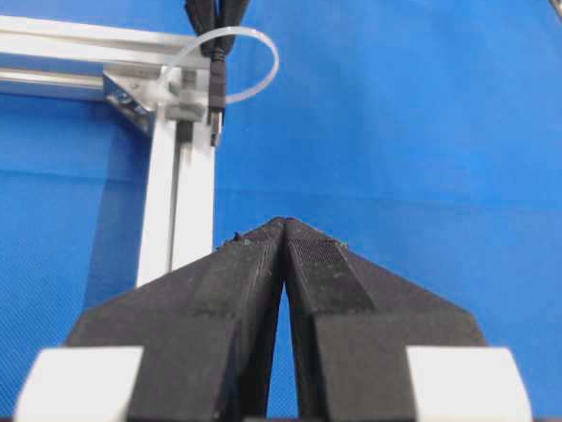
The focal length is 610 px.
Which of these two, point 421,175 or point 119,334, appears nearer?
point 119,334

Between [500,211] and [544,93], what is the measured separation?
0.13m

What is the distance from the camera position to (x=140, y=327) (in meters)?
0.07

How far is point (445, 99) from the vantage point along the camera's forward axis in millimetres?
394

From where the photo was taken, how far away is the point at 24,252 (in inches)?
10.51

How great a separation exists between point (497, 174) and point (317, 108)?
0.11m

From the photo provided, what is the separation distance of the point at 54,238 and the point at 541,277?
240mm

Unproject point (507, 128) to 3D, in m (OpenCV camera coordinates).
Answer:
(0.144, -0.052, 0.386)

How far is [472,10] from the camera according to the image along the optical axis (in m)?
0.47

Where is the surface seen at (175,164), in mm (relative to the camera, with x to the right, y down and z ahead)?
(-50, -22, 290)

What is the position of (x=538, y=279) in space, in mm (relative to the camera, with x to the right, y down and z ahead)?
(132, 35, 311)

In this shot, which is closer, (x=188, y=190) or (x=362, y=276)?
(x=362, y=276)

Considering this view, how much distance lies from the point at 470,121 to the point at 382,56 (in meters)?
0.07

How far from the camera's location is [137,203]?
295mm

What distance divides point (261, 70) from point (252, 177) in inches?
3.53

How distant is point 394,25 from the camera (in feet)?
1.43

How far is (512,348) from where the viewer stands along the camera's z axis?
282 millimetres

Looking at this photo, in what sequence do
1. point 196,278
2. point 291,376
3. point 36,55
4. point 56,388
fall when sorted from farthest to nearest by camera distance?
1. point 36,55
2. point 291,376
3. point 196,278
4. point 56,388

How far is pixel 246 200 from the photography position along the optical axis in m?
0.31

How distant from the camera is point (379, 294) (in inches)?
3.41

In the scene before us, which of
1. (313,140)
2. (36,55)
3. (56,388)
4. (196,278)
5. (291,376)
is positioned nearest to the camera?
(56,388)

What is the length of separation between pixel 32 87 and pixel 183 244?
0.14 m

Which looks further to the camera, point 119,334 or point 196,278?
point 196,278
